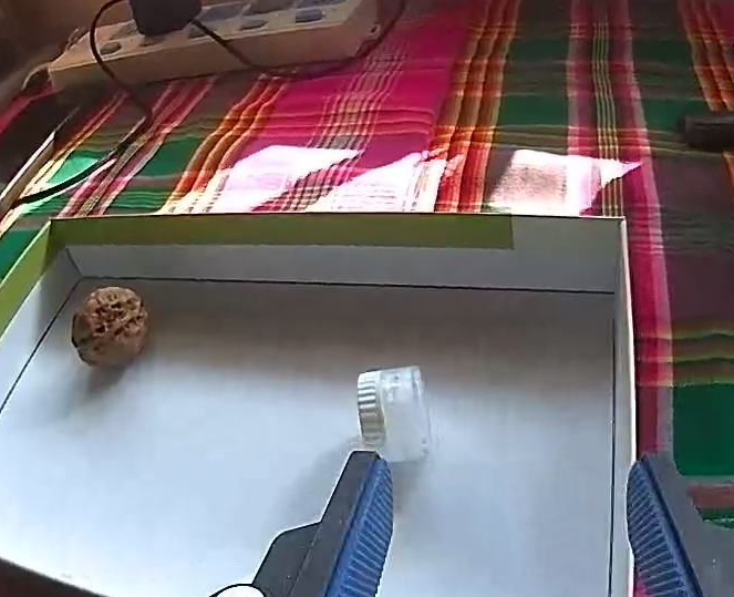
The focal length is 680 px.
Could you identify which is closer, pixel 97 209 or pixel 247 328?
pixel 247 328

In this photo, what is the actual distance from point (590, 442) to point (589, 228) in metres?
0.07

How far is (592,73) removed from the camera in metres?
0.35

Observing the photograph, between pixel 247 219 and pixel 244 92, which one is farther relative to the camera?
pixel 244 92

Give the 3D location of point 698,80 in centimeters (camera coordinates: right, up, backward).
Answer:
(18.1, 12.4, -33.5)

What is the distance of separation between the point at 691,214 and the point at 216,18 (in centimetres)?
35.6

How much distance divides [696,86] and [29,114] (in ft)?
1.48

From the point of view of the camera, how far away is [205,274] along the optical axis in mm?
276

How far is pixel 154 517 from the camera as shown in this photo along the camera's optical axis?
0.21 m

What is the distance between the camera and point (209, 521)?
0.20 metres

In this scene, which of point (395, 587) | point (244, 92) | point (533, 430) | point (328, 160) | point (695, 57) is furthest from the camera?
point (244, 92)

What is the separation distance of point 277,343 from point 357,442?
55 millimetres

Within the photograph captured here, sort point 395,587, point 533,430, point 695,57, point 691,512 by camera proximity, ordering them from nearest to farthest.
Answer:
point 691,512
point 395,587
point 533,430
point 695,57

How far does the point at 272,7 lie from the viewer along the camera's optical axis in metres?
0.44

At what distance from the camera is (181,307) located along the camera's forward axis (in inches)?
10.71

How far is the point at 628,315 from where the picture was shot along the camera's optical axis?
181 mm

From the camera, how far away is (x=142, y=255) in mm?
279

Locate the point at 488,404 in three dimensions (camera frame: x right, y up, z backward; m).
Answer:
(0.038, -0.033, -0.210)

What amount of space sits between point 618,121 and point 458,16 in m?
0.18

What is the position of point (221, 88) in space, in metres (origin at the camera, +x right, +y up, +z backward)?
(-0.098, 0.134, -0.422)

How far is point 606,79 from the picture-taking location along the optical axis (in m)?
0.35

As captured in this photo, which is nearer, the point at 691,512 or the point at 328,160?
the point at 691,512

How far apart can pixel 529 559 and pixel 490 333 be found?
8.3 cm
